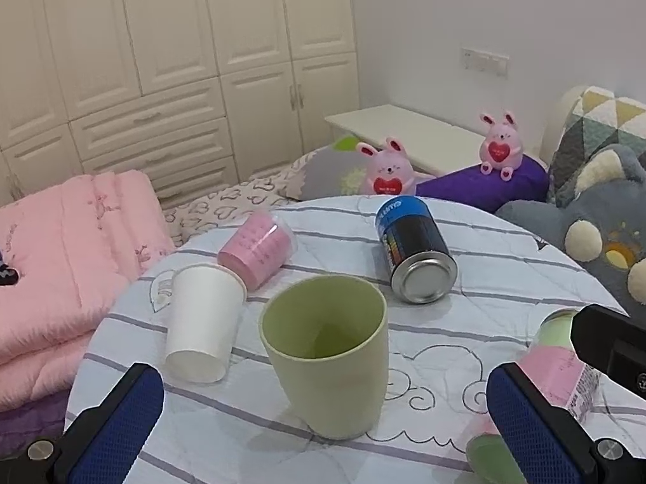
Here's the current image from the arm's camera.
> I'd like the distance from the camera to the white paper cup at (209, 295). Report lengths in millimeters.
323mm
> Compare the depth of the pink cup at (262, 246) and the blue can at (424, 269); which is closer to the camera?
The blue can
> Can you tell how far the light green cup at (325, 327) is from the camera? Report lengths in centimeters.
27.7cm
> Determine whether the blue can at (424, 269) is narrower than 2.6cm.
No
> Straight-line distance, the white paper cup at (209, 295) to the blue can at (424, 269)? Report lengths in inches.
7.5in
